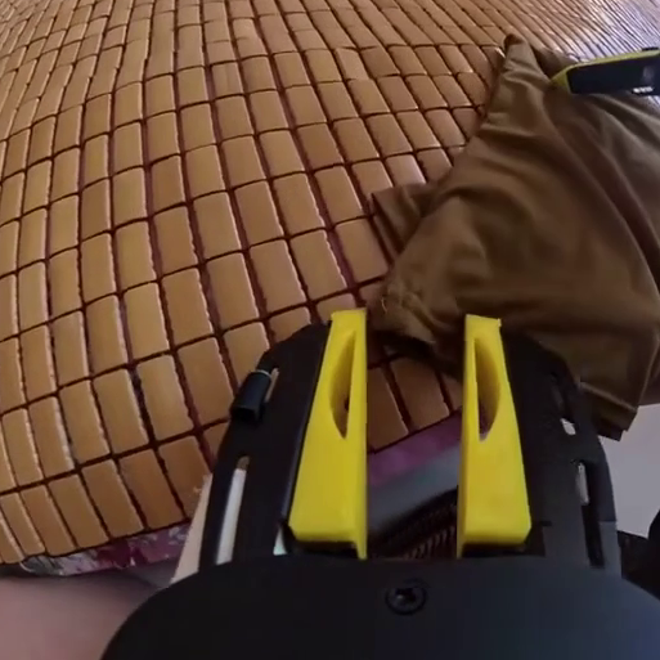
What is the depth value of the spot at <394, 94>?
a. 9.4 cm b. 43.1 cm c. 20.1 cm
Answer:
c.
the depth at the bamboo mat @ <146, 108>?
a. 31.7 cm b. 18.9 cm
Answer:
b.
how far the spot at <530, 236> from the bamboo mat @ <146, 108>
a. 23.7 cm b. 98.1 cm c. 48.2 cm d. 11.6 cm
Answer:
a.
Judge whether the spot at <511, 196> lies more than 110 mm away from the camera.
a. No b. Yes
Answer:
b.
